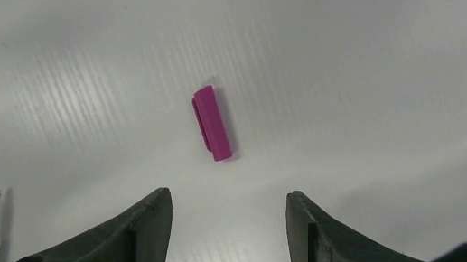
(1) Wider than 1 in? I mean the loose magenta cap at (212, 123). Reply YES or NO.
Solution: NO.
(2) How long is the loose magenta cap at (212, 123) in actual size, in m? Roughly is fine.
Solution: 0.04 m.
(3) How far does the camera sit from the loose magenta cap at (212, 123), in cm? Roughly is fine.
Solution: 20 cm.
